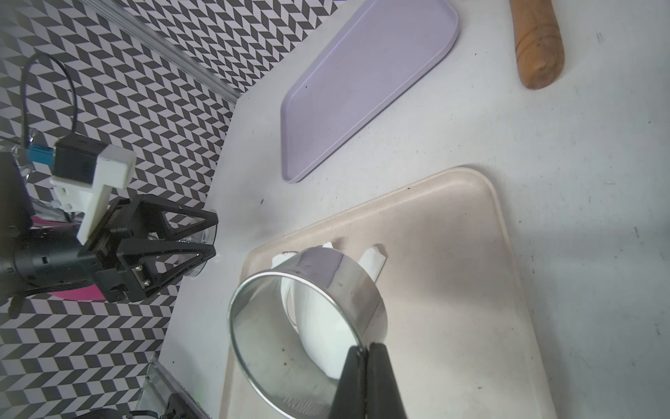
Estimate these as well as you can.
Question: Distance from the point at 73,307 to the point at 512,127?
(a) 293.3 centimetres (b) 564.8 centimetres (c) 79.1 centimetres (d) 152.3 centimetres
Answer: (c)

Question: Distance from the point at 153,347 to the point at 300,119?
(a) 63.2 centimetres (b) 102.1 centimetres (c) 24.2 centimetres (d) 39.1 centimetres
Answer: (a)

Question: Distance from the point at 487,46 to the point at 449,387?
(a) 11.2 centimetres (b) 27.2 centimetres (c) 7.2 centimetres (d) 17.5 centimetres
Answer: (b)

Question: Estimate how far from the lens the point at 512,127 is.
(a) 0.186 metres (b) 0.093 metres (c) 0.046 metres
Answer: (a)

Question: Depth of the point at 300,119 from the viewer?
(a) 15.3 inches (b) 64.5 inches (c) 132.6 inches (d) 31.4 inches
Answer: (a)

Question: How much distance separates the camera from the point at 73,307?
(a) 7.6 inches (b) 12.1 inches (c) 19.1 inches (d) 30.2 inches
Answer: (c)

